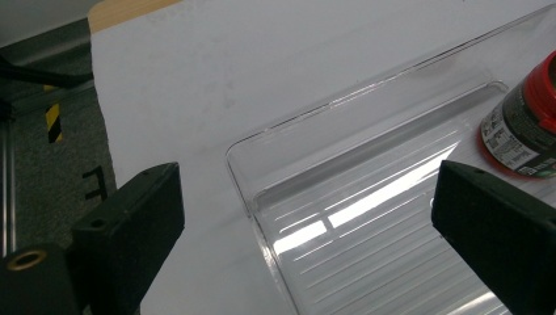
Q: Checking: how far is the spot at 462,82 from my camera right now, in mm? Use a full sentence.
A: The z-distance from the camera to the spot at 462,82 is 265 mm.
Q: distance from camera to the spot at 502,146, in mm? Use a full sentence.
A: The distance between the lens and the spot at 502,146 is 204 mm.
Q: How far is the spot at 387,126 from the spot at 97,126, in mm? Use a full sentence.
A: The actual distance between the spot at 387,126 and the spot at 97,126 is close to 1148 mm.
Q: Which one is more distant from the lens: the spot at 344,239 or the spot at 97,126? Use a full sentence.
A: Between the spot at 344,239 and the spot at 97,126, the object deeper in the scene is the spot at 97,126.
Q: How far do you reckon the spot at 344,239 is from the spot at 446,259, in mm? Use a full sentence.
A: The straight-line distance between the spot at 344,239 and the spot at 446,259 is 71 mm.
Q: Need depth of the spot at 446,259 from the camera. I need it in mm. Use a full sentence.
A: The spot at 446,259 sits 198 mm from the camera.
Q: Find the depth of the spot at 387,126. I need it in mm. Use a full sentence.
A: The estimated depth of the spot at 387,126 from the camera is 250 mm.
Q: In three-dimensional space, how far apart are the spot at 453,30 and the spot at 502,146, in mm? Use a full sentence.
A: The estimated distance from the spot at 502,146 to the spot at 453,30 is 157 mm.
